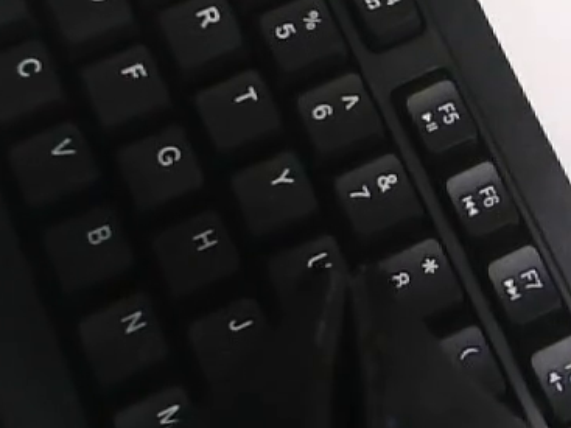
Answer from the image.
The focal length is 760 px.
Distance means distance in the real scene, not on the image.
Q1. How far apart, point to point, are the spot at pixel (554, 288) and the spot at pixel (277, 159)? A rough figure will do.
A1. Roughly 6 centimetres.

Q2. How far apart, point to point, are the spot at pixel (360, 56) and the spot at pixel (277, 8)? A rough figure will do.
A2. Roughly 2 centimetres.

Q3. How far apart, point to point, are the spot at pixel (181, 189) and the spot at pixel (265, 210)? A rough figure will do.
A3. Roughly 2 centimetres.

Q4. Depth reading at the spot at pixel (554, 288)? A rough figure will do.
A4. It's roughly 16 centimetres from the lens.

